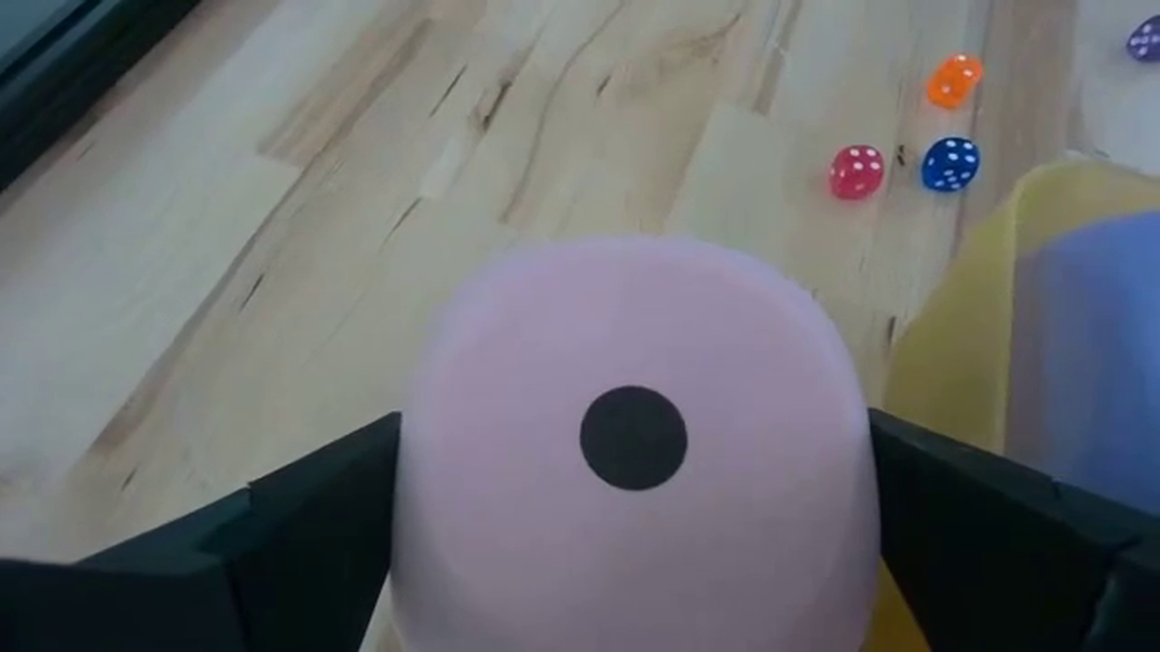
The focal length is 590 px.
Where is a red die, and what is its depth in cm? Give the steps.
Location: (860, 165)
Edge pixels: (856, 145), (856, 198)
Apparent span = 198 − 145 = 53 px
Physical span ≈ 1.8 cm
Distance from the camera = focal length × physical span / apparent span = 590 × 1.8 / 53 = 20.0 cm
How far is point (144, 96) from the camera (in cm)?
22.9
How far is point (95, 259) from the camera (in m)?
0.20
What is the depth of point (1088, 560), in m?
0.06
